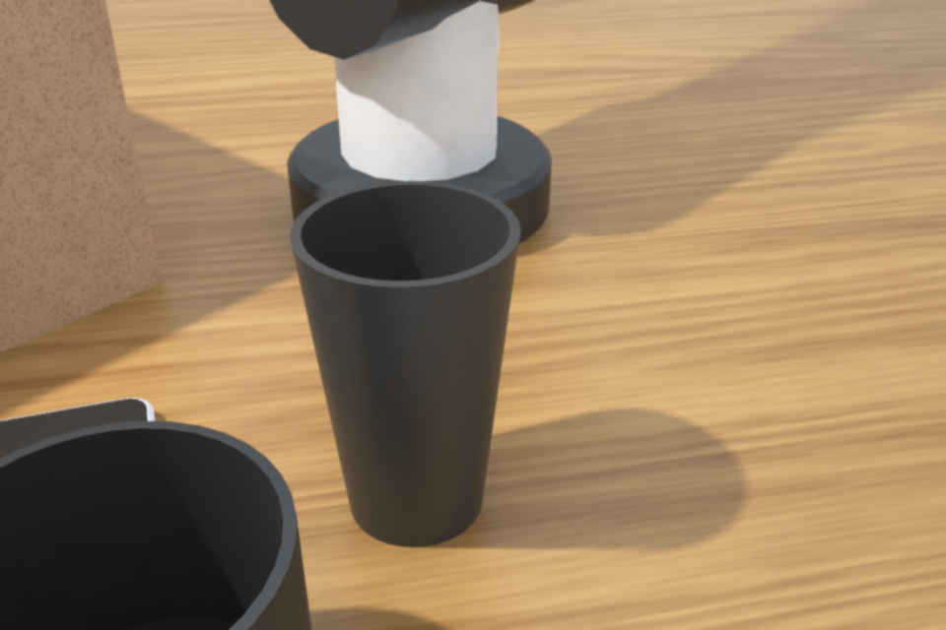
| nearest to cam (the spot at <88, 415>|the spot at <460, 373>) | spot at <460, 373> |
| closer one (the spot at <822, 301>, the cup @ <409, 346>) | cup @ <409, 346> |
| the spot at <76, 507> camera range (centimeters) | 24.3 |
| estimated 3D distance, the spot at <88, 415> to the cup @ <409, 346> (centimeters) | 16.0 |
